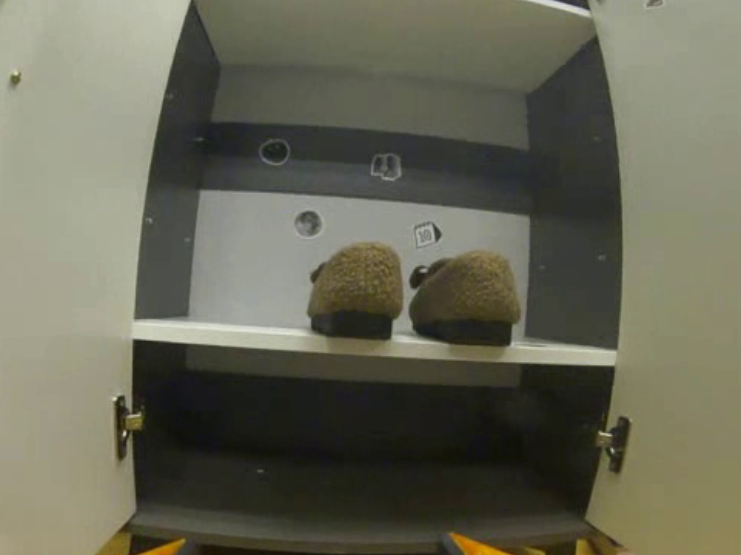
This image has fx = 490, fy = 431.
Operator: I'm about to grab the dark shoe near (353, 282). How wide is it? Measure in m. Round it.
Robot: 0.08 m wide.
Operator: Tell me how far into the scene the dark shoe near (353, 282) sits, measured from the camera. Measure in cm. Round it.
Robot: The camera is 40 cm from the dark shoe near (353, 282).
